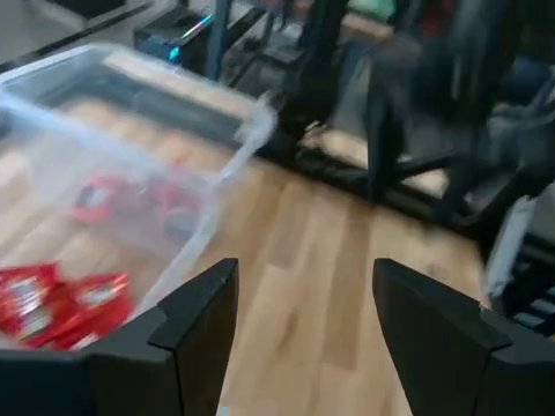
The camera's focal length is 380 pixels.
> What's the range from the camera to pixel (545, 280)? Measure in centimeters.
63.2 cm.
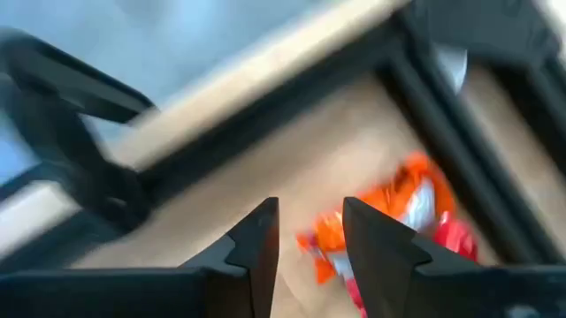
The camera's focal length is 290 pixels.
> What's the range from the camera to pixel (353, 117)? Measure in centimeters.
15.2 cm.
